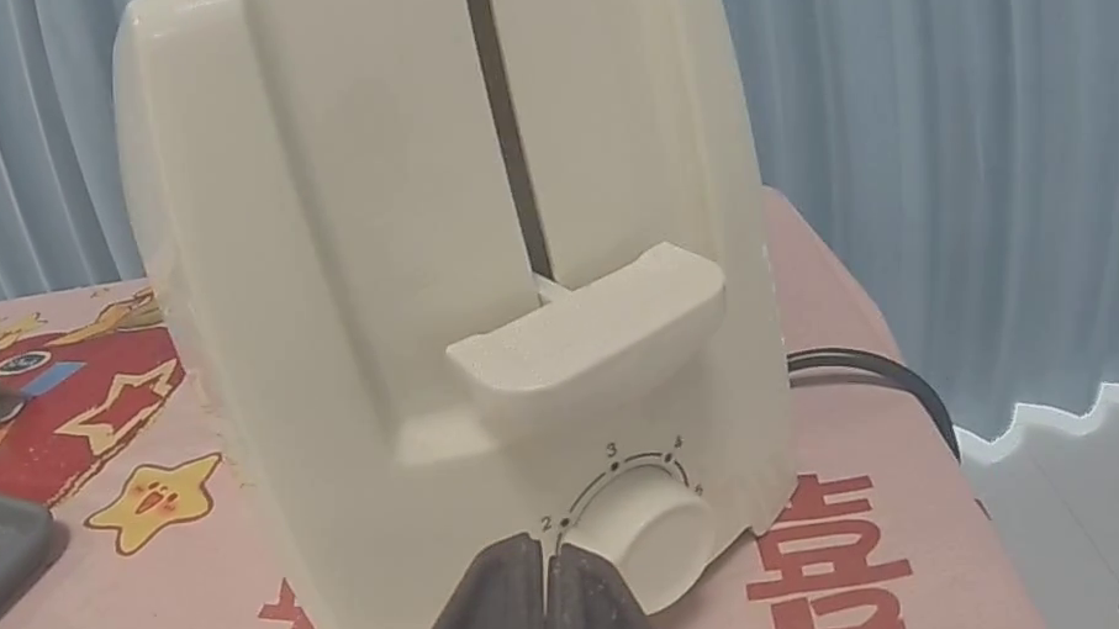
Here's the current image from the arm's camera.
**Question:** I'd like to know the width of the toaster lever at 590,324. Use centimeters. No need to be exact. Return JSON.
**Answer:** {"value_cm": 2}

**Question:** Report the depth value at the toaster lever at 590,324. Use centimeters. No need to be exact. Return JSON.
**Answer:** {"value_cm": 11}

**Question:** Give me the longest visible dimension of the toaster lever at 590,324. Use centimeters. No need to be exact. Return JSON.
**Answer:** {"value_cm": 5}

